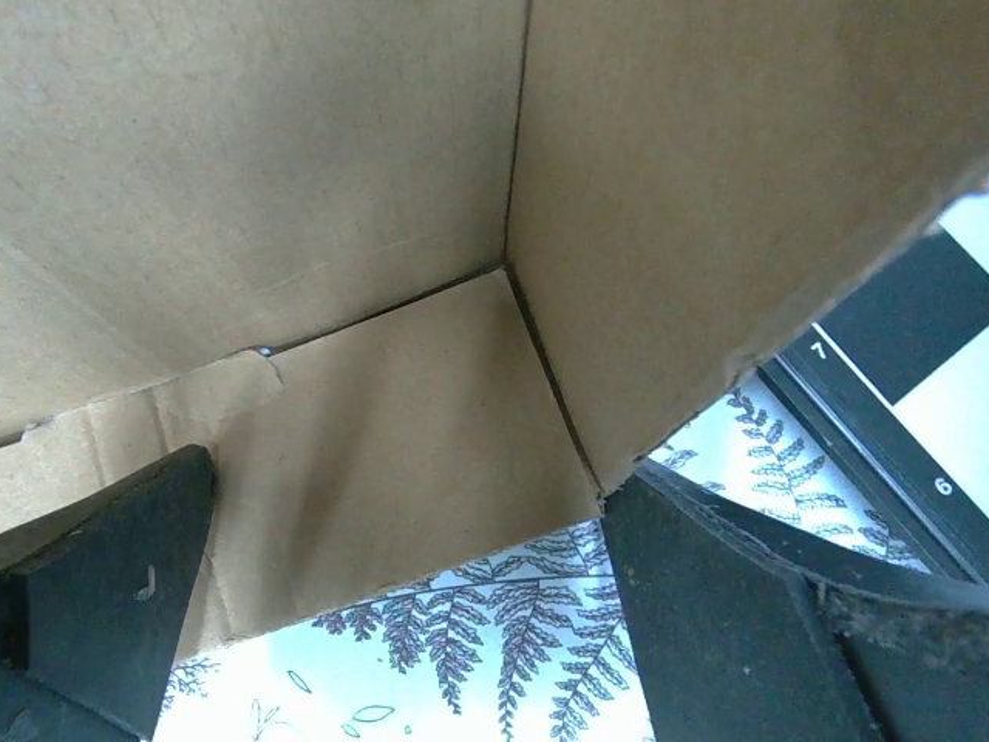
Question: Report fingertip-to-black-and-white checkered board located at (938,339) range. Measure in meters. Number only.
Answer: 0.115

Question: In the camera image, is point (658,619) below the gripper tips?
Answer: yes

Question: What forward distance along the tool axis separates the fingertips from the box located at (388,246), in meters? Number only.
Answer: 0.017

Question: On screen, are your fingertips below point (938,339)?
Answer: yes

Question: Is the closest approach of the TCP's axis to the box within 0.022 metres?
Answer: no

